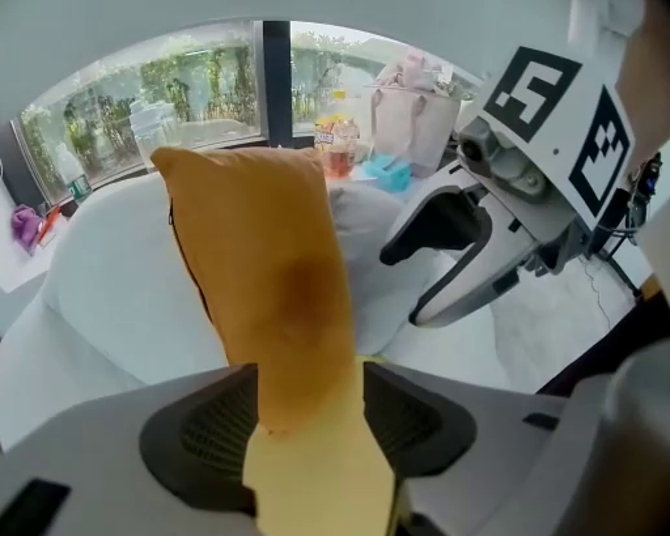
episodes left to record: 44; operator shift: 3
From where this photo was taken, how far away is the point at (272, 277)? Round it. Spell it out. nineteen centimetres
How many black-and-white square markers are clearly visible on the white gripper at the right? There are two markers.
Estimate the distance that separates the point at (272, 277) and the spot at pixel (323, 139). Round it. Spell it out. forty centimetres
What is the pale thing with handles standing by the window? A bag
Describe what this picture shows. A gripper is up close to a cushion on a pale padded seat, with another robotic gripper to the right and windows looking out on greenery behind.
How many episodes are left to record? There are 44 episodes left to record.
